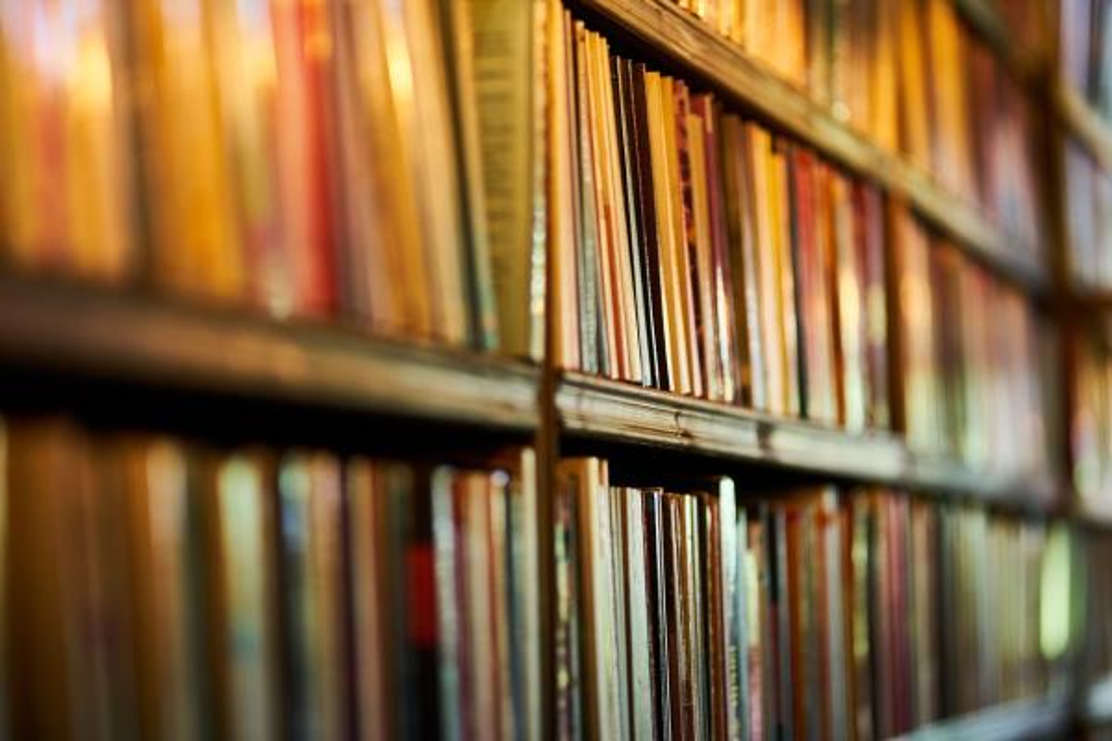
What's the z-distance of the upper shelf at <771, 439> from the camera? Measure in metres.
3.02 meters

